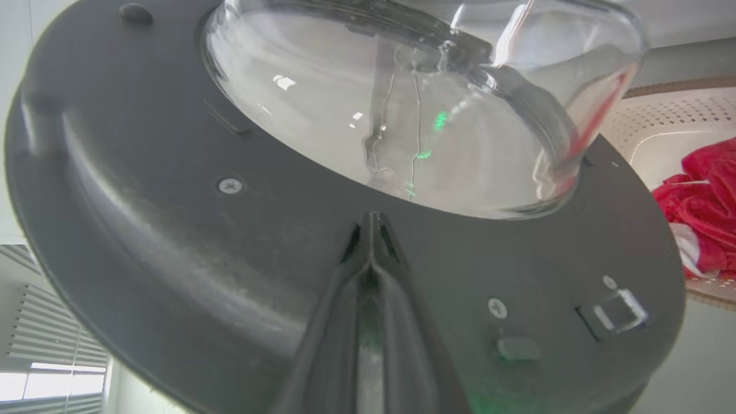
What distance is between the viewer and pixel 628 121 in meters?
0.44

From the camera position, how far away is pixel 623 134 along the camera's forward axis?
0.47m

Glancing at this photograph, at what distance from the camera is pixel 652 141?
441 millimetres

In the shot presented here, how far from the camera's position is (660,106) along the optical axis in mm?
384

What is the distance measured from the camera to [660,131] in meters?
0.43

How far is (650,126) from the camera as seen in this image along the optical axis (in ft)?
1.44

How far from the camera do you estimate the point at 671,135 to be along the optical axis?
1.375 ft
